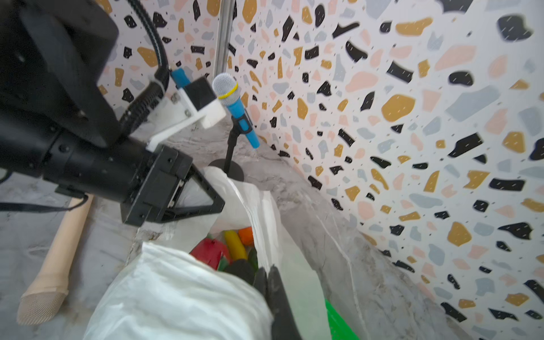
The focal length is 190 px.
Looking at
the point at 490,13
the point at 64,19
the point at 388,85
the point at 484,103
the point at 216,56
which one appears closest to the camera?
the point at 64,19

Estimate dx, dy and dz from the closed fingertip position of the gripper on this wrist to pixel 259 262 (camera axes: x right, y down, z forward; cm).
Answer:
(-0.6, 2.0, 5.8)

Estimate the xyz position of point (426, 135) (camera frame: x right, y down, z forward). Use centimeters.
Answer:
(35.5, -6.9, 42.6)

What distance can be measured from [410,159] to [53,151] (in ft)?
1.96

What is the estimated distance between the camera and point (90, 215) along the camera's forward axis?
0.40 m

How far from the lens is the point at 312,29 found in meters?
0.50

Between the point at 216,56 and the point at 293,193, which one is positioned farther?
the point at 216,56

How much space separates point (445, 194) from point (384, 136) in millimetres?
182

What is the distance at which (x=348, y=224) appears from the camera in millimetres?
606

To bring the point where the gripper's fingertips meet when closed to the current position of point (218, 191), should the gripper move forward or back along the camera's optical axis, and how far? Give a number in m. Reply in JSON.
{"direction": "forward", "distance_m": 0.145}

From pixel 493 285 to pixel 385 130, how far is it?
418mm

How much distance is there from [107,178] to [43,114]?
0.174 feet

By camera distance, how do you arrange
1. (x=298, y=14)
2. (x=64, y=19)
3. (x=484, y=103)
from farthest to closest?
(x=298, y=14)
(x=484, y=103)
(x=64, y=19)

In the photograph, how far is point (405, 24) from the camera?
38.5 cm

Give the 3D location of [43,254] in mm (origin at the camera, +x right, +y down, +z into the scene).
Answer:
(-397, 143, 337)

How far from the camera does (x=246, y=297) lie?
0.08 metres

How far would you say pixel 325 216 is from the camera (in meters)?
0.60

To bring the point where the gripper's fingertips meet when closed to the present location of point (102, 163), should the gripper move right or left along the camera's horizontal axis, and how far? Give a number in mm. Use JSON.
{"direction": "left", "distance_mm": 127}

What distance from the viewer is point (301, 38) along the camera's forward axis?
1.707 ft

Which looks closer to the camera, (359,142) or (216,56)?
(359,142)

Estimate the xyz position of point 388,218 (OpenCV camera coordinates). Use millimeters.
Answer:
(348, 135, 551)

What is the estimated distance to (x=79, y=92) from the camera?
0.11 metres

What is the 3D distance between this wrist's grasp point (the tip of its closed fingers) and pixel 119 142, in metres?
0.15

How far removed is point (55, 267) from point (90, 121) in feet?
1.14

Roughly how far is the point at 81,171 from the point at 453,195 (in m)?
0.64

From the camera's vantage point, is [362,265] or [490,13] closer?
[490,13]

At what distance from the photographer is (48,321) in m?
0.29
